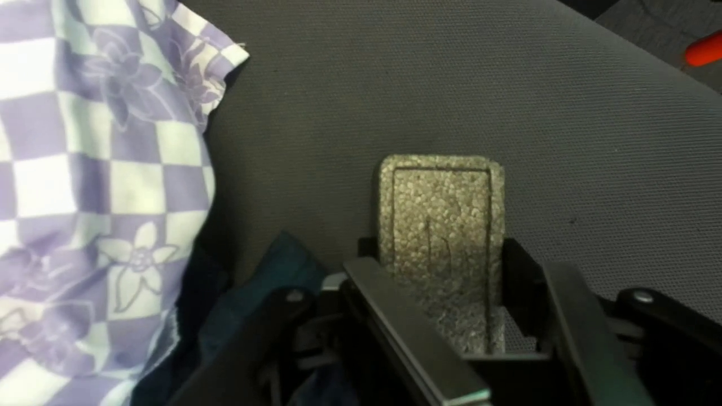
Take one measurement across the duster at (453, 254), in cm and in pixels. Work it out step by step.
True span ≈ 4.8 cm
Opposite edges: (378, 254), (500, 255)
Span in pixels = √((500 - 378)² + (255 - 254)²) = 122 px
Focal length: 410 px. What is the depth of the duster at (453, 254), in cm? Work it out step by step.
Distance = focal length × true span / span in pixels = 410 × 4.8 / 122 = 16.1 cm
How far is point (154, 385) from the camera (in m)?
0.182
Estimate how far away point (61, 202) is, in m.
0.108
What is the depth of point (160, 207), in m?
0.128
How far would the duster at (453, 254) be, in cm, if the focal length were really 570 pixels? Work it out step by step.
Distance = focal length × true span / span in pixels = 570 × 4.8 / 122 = 22.4 cm
